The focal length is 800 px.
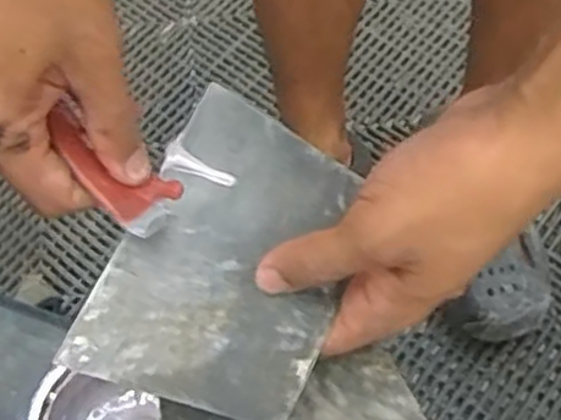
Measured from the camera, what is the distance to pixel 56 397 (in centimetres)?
48.5

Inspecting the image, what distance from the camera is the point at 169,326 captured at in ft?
1.14

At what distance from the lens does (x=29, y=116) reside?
30.8 centimetres

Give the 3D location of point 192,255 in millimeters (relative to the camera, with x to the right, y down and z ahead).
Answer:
(-39, 20, 357)

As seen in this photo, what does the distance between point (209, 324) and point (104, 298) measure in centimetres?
4.7

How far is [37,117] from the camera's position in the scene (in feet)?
1.03

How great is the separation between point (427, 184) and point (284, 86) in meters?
0.56

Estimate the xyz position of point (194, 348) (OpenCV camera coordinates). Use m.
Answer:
(-0.037, 0.059, 0.344)

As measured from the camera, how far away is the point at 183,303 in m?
0.35

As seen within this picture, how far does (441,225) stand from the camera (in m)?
0.29

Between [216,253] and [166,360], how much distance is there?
5.1 cm

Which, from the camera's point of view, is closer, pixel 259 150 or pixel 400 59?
pixel 259 150

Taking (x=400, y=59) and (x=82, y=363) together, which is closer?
(x=82, y=363)

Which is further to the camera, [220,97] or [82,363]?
[220,97]

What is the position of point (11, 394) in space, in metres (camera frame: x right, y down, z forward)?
(-0.202, 0.139, 0.599)

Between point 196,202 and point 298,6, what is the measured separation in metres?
0.43

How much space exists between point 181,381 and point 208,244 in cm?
6.0

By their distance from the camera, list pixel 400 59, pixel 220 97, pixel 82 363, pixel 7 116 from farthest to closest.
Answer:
pixel 400 59, pixel 220 97, pixel 82 363, pixel 7 116

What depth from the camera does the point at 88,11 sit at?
0.31m

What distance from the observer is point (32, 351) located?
618 millimetres

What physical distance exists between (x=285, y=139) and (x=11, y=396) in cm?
34.7

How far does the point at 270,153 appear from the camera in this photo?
0.37 m

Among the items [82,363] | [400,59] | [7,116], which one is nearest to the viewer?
[7,116]
